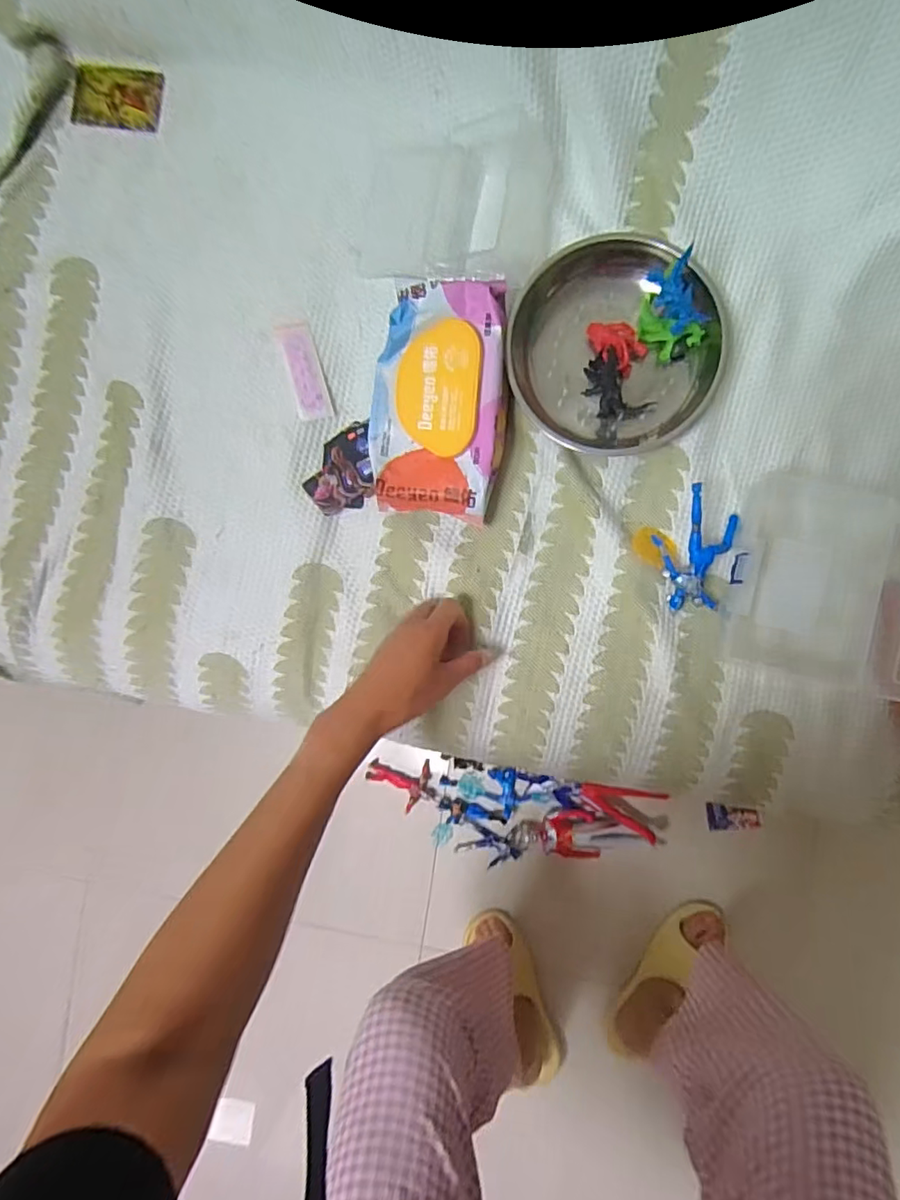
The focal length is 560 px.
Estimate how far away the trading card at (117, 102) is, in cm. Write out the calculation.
Endpoints: (72, 92), (162, 103)
Real size ~ 8.7 cm
Size in the image = sqrt((162 - 72)**2 + (103 - 92)**2) = 91 px
Depth = focal length * real size / size in the image = 560 * 8.7 / 91 = 53.5 cm
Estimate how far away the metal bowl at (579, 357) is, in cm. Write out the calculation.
Endpoints: (613, 232), (613, 456)
Real size ~ 19.7 cm
Size in the image = 456 - 232 = 224 px
Depth = focal length * real size / size in the image = 560 * 19.7 / 224 = 49.2 cm
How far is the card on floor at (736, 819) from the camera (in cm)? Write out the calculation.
Endpoints: (706, 816), (761, 817)
Real size ~ 8.8 cm
Size in the image = sqrt((761 - 706)**2 + (817 - 816)**2) = 55 px
Depth = focal length * real size / size in the image = 560 * 8.8 / 55 = 89.6 cm
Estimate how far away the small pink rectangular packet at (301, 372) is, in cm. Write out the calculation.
Endpoints: (291, 324), (318, 420)
Real size ~ 9.4 cm
Size in the image = sqrt((318 - 291)**2 + (420 - 324)**2) = 100 px
Depth = focal length * real size / size in the image = 560 * 9.4 / 100 = 52.6 cm
